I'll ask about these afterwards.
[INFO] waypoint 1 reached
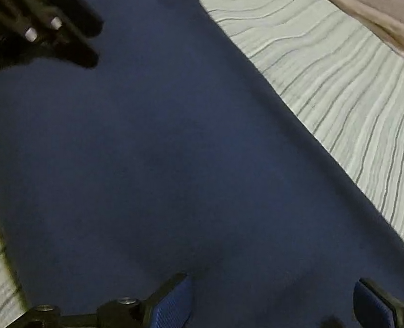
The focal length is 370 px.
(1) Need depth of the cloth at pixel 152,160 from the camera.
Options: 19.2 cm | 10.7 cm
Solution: 19.2 cm
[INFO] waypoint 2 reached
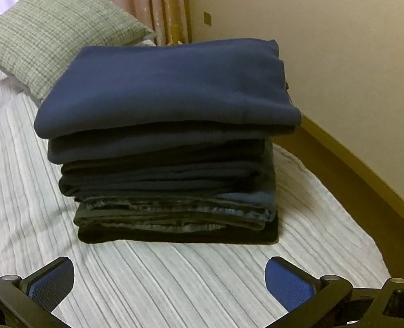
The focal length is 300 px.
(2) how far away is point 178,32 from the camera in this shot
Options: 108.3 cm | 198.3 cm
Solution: 198.3 cm
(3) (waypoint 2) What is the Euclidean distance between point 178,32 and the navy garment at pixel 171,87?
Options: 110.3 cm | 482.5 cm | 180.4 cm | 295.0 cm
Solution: 180.4 cm
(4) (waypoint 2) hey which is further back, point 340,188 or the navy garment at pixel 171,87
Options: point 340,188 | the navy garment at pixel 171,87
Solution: point 340,188
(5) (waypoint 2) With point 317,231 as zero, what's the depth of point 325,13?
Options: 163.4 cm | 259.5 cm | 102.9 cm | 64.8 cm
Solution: 64.8 cm
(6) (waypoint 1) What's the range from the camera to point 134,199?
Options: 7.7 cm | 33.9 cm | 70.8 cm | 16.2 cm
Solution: 16.2 cm
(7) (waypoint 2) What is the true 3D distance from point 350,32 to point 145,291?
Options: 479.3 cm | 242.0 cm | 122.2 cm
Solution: 122.2 cm
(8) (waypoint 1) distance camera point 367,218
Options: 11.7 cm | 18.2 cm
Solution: 18.2 cm
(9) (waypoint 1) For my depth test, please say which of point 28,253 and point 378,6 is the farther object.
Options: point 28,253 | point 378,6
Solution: point 378,6
